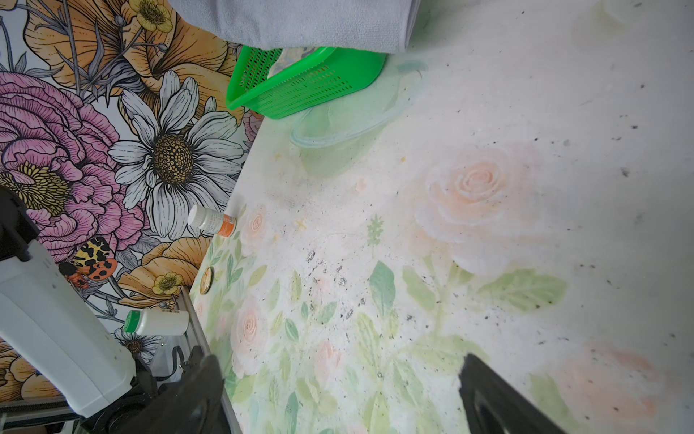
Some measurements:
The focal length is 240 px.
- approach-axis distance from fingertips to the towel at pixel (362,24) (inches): 10
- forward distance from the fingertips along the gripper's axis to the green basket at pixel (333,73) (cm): 32
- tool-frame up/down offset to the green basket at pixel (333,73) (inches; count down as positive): -5
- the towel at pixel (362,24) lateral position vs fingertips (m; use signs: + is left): -0.03
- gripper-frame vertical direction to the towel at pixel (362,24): up
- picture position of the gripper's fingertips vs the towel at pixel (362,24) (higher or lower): lower
